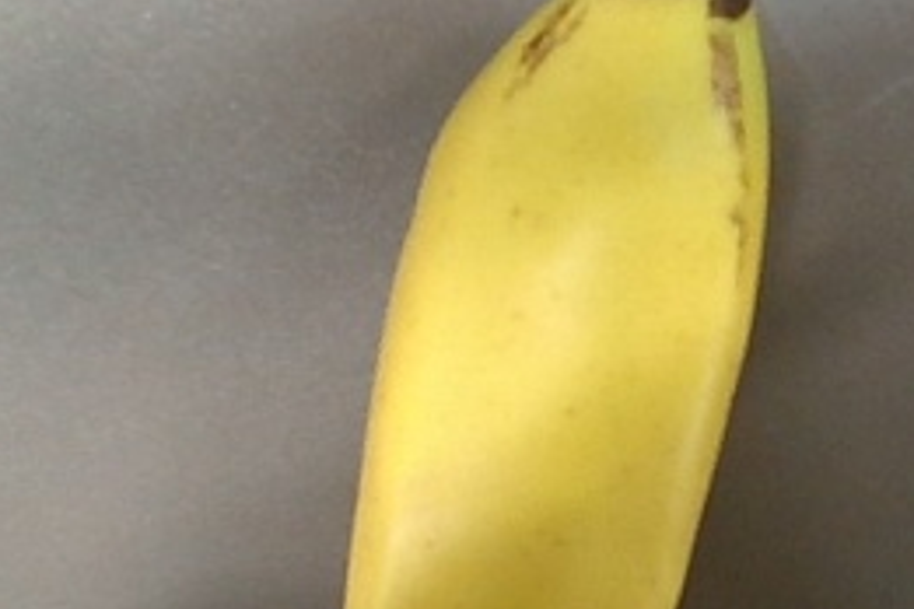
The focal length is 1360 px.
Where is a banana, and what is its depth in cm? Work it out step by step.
Pixel: (576, 292)
Edge pixels: (363, 484), (690, 544)
Apparent span = sqrt((690 - 363)**2 + (544 - 484)**2) = 332 px
Actual span ~ 3.2 cm
Distance from the camera = focal length * actual span / apparent span = 1360 * 3.2 / 332 = 13.1 cm
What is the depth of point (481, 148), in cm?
12.5
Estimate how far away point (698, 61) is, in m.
0.12
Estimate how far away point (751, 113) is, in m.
0.12
